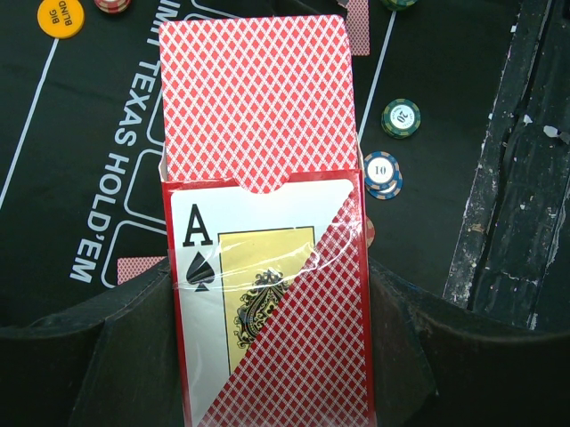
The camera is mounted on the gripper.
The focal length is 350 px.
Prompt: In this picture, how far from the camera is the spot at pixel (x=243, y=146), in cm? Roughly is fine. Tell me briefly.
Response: The spot at pixel (x=243, y=146) lies at roughly 11 centimeters from the camera.

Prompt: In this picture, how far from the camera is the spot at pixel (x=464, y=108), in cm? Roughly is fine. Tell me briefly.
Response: The spot at pixel (x=464, y=108) lies at roughly 38 centimeters from the camera.

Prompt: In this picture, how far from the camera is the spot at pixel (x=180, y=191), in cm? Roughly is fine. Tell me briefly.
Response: The spot at pixel (x=180, y=191) lies at roughly 11 centimeters from the camera.

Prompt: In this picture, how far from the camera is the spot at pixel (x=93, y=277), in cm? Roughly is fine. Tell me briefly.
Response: The spot at pixel (x=93, y=277) lies at roughly 36 centimeters from the camera.

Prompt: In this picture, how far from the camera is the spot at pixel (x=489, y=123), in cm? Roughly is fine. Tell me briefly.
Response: The spot at pixel (x=489, y=123) lies at roughly 38 centimeters from the camera.

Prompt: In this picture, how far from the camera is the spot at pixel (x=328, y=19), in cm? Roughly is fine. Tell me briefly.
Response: The spot at pixel (x=328, y=19) lies at roughly 12 centimeters from the camera.

